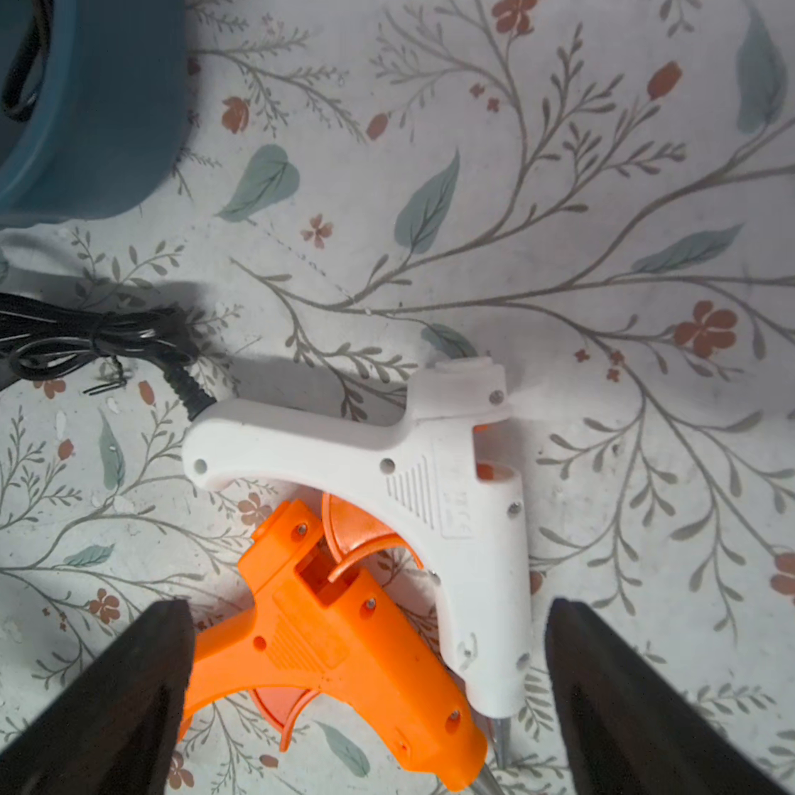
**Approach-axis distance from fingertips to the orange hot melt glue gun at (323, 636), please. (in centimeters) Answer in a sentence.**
Along the tool axis, the orange hot melt glue gun at (323, 636) sits beyond the tool tip by 4.2 cm.

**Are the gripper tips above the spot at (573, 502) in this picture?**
No.

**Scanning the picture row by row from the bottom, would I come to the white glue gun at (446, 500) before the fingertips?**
No.

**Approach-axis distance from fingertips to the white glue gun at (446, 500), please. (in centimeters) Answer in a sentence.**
Along the tool axis, the white glue gun at (446, 500) sits beyond the tool tip by 5.0 cm.

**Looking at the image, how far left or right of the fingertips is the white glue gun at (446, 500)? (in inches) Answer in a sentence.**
To be in line with the white glue gun at (446, 500), the fingertips should slide 0.9 in to the right.

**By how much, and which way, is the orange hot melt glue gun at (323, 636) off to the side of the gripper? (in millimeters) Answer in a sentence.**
The sideways correction needed to align the end effector with the orange hot melt glue gun at (323, 636) is 16 mm to the left.

